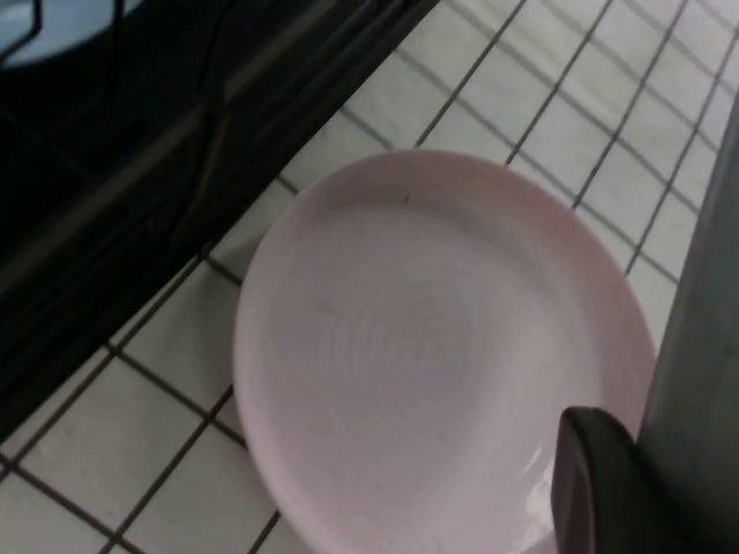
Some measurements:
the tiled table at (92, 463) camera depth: 9.6in.
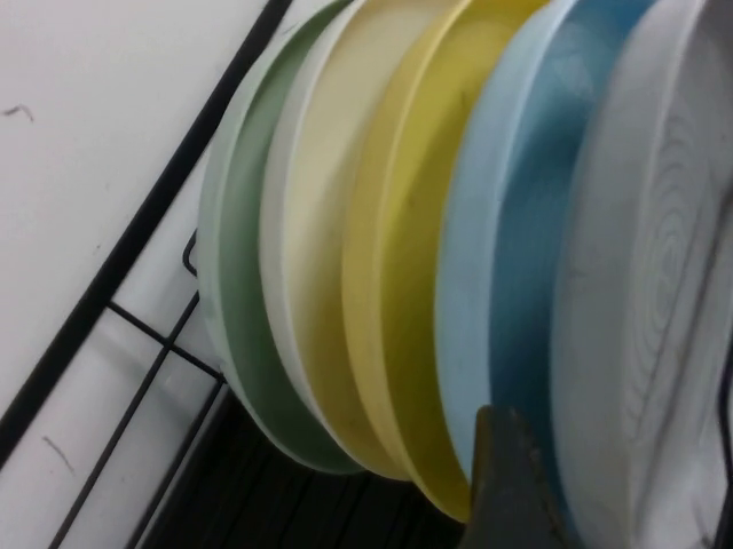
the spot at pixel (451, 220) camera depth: 6.6in.
